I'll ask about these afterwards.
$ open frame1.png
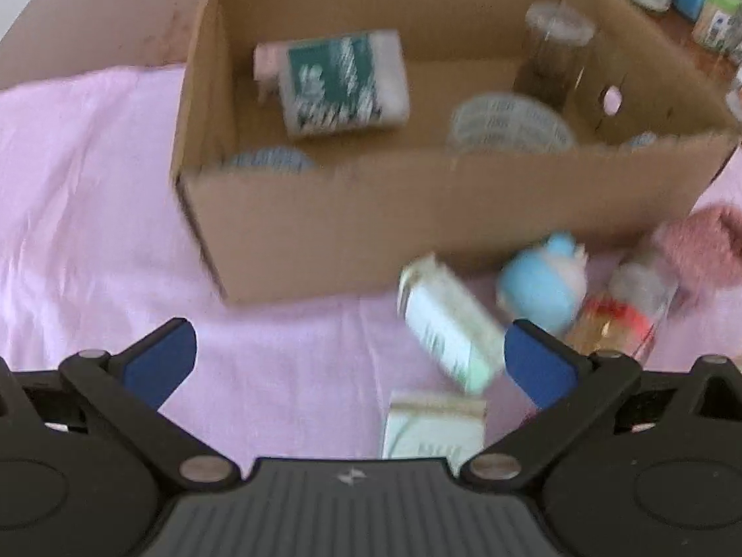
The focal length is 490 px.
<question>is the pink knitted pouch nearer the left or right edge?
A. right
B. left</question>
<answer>A</answer>
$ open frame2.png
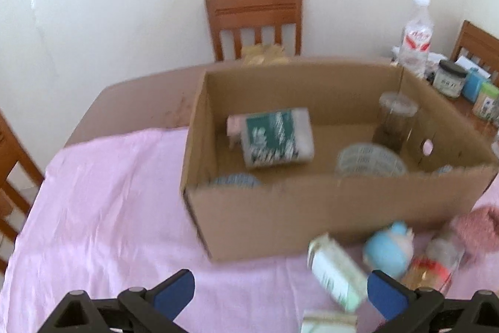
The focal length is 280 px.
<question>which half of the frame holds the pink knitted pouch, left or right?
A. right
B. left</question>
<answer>A</answer>
